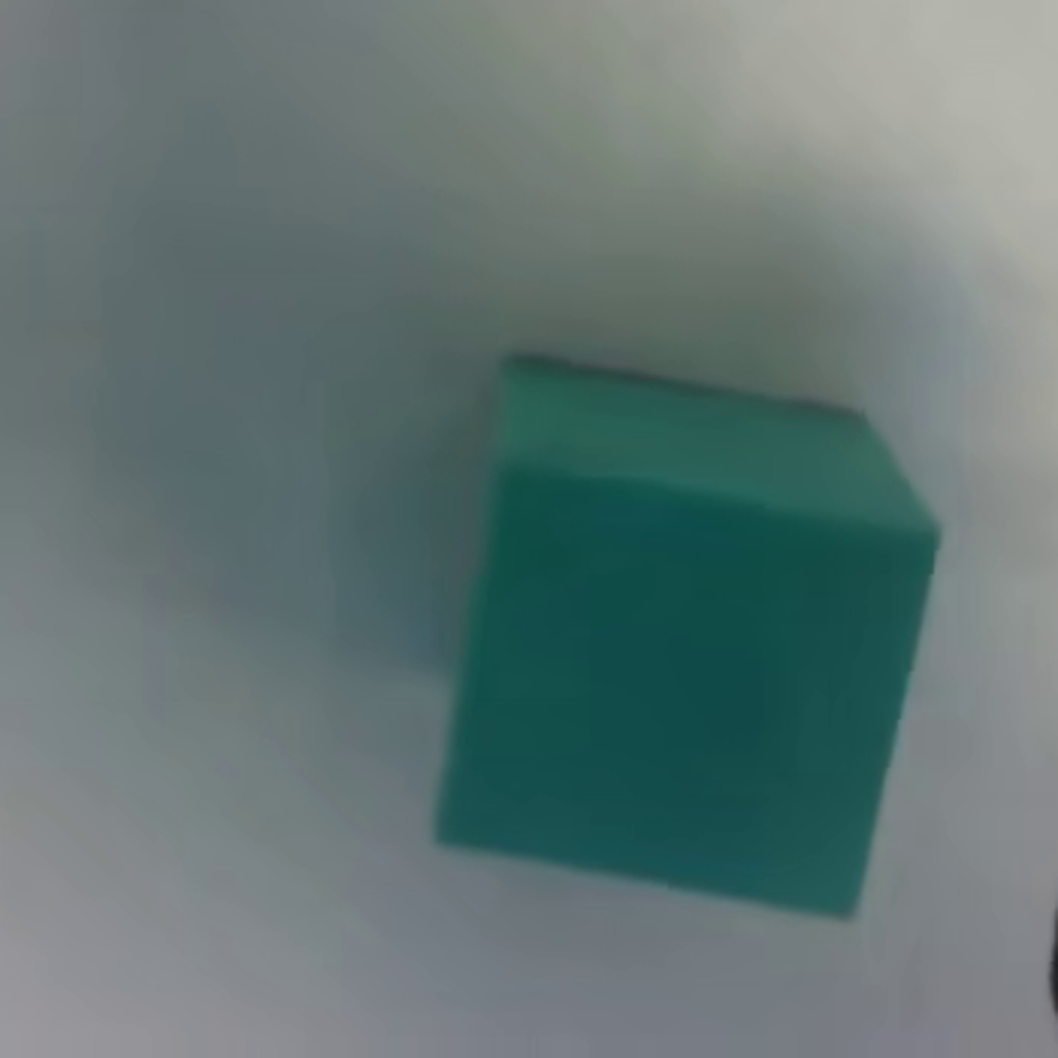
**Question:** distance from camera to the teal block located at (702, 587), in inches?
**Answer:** 6.8 inches

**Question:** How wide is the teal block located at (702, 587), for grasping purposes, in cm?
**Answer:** 4.1 centimeters

